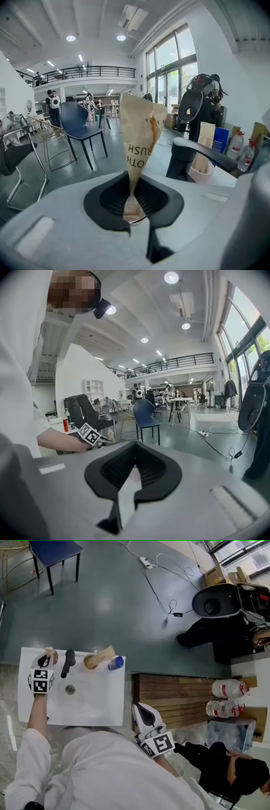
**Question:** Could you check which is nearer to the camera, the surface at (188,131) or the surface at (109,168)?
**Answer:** surface at (109,168)

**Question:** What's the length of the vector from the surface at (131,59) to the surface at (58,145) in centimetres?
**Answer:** 699

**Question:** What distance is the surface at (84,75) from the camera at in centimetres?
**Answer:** 395

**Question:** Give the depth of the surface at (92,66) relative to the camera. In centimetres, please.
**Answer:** 377

